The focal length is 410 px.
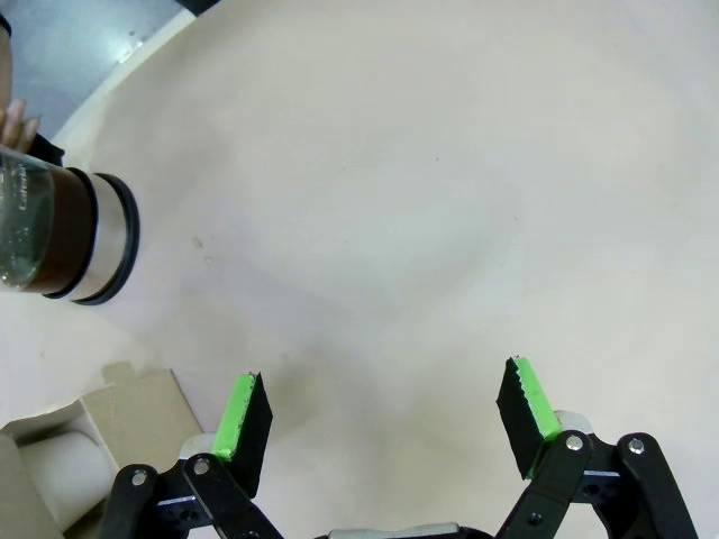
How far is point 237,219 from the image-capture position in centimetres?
25.4

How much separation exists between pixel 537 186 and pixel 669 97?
0.142 metres

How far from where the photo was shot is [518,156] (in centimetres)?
23.1

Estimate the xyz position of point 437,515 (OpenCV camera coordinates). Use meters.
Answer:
(0.049, 0.152, 0.224)

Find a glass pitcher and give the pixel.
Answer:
(49, 230)

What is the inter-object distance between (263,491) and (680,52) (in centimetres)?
45.4

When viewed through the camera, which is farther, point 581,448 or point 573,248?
point 573,248

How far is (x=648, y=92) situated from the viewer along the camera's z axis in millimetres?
219

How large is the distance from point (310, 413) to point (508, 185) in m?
0.183

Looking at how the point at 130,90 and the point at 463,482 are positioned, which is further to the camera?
the point at 130,90

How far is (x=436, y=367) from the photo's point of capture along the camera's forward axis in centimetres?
23.0

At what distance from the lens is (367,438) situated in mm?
233

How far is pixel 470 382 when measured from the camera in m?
0.227

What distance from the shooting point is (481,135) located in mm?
235

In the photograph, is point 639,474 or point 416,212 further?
point 416,212

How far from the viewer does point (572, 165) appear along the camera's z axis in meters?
0.225

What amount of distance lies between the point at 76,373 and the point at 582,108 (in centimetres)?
42.3

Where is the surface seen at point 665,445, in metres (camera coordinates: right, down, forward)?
(0.208, 0.116, 0.204)
